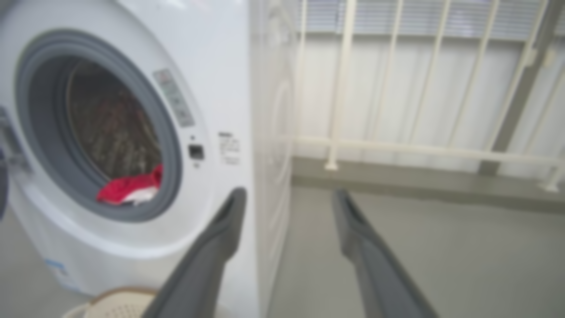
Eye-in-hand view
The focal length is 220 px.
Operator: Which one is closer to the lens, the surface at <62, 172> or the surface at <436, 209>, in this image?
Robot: the surface at <62, 172>
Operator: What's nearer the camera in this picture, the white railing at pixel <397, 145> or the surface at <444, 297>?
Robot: the surface at <444, 297>
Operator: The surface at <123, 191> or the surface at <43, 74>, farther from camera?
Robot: the surface at <123, 191>
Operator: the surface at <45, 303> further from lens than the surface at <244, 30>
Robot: yes
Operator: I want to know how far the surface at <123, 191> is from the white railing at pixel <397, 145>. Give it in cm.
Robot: about 111.7 cm
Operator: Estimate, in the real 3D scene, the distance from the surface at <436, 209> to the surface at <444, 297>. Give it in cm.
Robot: about 47.8 cm
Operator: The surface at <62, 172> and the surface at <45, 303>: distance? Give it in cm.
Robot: about 43.1 cm
